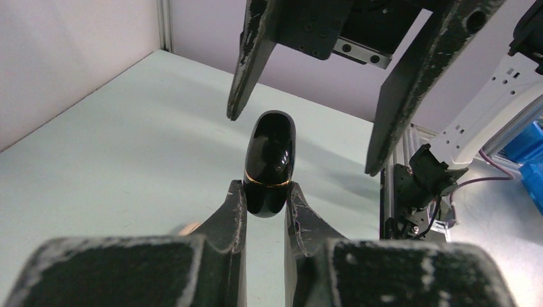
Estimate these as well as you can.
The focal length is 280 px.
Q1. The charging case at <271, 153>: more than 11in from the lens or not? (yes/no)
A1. No.

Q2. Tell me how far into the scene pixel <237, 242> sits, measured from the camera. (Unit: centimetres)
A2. 7.4

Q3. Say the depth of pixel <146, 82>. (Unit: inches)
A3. 27.9

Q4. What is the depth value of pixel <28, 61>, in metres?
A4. 0.491

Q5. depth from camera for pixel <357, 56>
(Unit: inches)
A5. 7.1

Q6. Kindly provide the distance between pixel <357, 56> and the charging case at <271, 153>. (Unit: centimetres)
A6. 10.5

